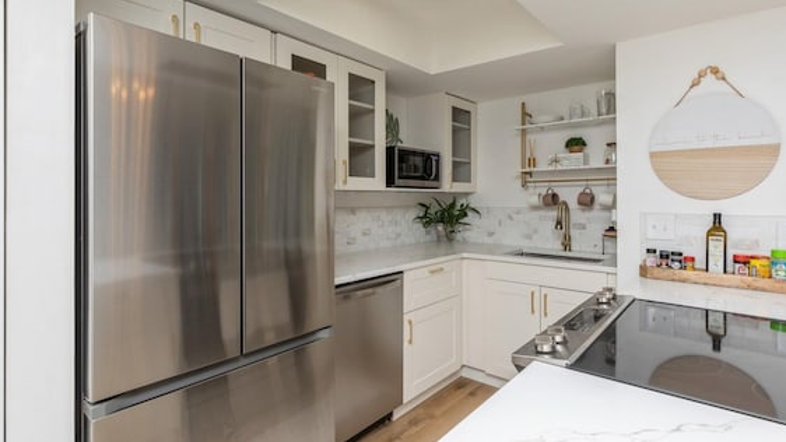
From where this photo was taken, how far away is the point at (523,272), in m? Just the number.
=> 2.796
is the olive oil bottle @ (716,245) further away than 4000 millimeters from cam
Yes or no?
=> No
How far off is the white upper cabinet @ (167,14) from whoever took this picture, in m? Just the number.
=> 1.959
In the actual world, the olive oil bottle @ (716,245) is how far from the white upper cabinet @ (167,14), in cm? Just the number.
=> 251.9
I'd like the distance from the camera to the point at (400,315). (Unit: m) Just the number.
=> 2.553
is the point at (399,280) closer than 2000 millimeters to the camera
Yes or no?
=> No
